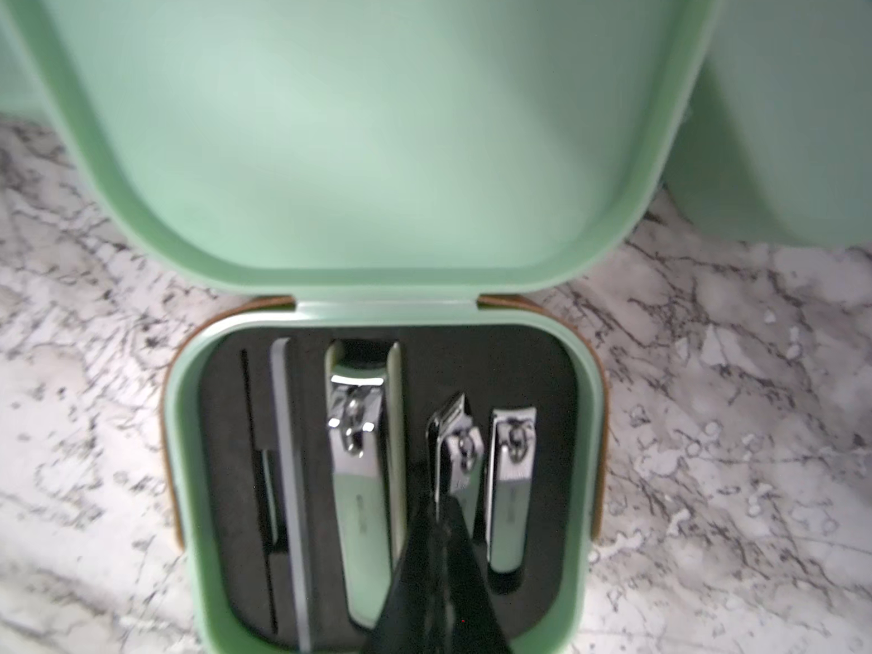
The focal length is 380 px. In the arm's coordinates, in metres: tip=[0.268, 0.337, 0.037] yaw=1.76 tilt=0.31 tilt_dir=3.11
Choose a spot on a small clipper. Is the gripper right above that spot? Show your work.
Small clipper: at (513, 443)
Spot straight below the gripper: (436, 465)
Error right in the image ~ 0.018 m
Error up in the image ~ 0.017 m
Image right, in the arm's axes = (cos(yaw), sin(yaw)) = (cos(1.76), sin(1.76)) = (-0.188, 0.982)
Image up, in the arm's axes = (-sin(yaw), cos(yaw)) = (-0.982, -0.188)
Move = error right * image right + error up * image up = 0.018 * (-0.188, 0.982) + 0.017 * (-0.982, -0.188) = (-0.020, 0.014) m
Target = tip + move = (0.268, 0.337) + (-0.020, 0.014) = (0.248, 0.351) m
Distance to move = sqrt((-0.020)**2 + 0.014**2) = 0.024 m
Lined up (within 0.02 m)? 0.024 >= 0.02, so no
